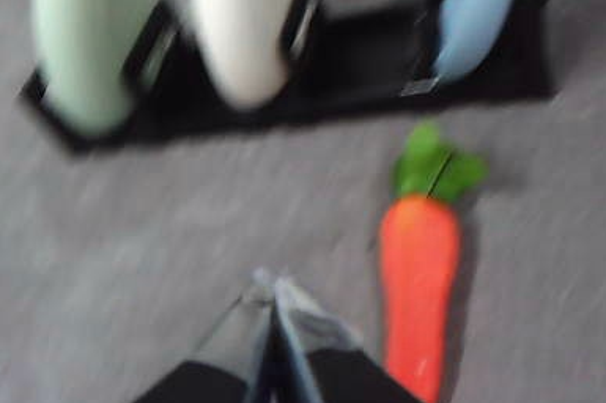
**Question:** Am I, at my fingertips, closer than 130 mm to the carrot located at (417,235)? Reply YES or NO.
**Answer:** NO

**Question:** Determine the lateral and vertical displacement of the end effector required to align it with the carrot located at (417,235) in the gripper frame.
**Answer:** 76 mm to the right, 102 mm down

